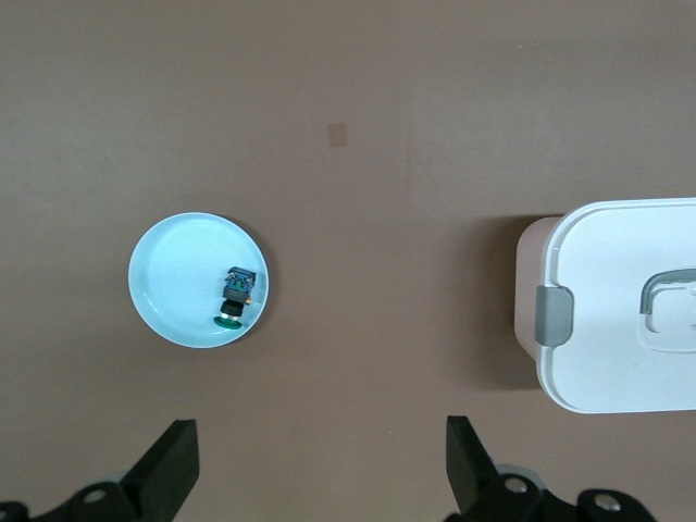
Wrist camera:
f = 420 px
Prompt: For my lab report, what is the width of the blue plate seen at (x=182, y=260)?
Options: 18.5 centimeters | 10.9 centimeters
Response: 18.5 centimeters

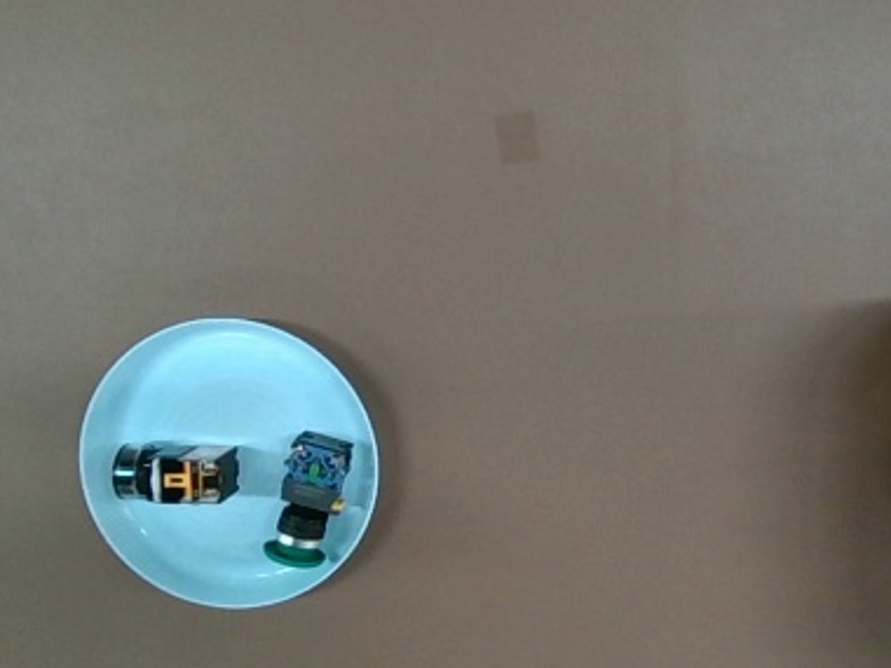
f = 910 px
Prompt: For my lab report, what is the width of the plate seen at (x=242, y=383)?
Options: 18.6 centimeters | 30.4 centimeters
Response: 18.6 centimeters

